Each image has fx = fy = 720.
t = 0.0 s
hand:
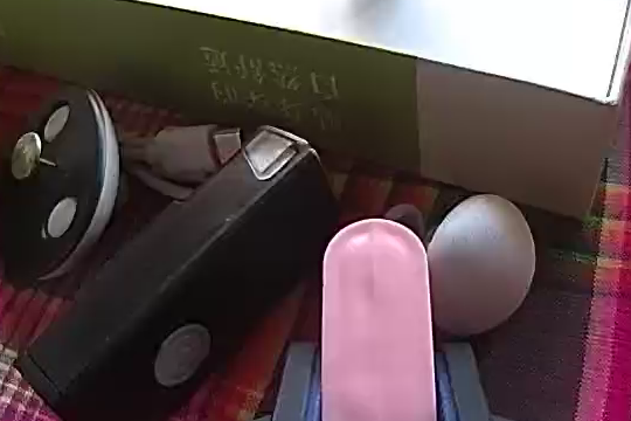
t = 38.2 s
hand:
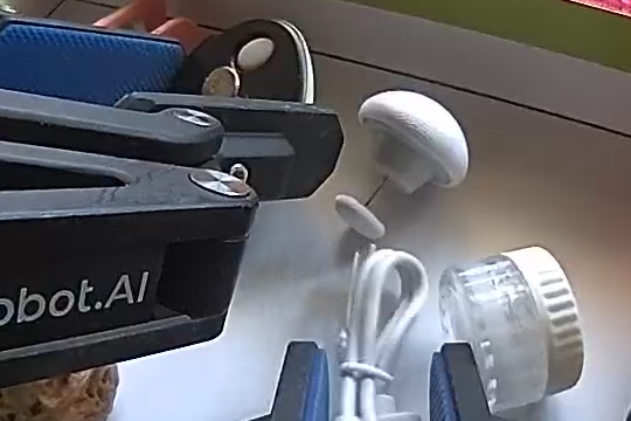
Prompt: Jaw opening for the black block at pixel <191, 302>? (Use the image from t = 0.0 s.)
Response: Probably around 0.028 m.

